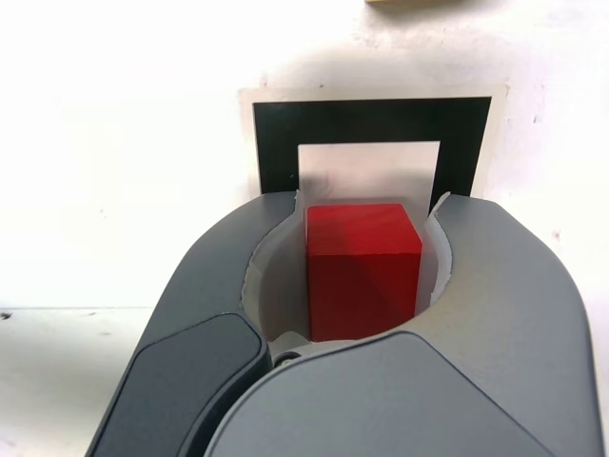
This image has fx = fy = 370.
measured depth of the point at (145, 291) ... 203 mm
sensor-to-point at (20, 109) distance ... 153 mm
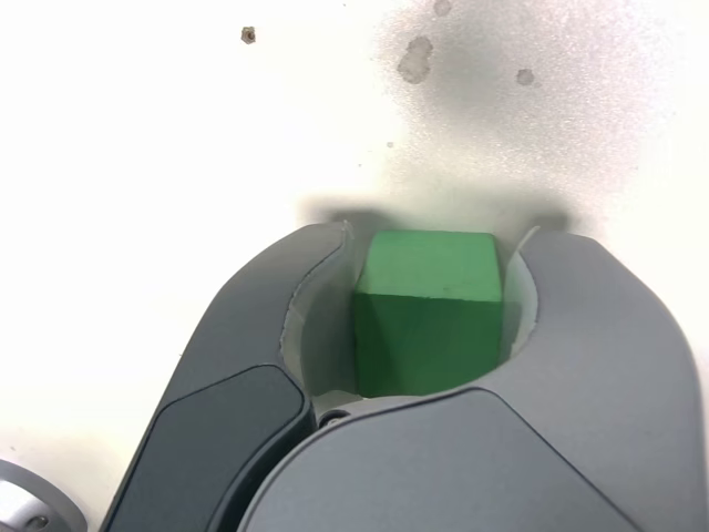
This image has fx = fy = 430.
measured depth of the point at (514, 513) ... 48 mm
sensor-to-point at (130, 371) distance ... 217 mm
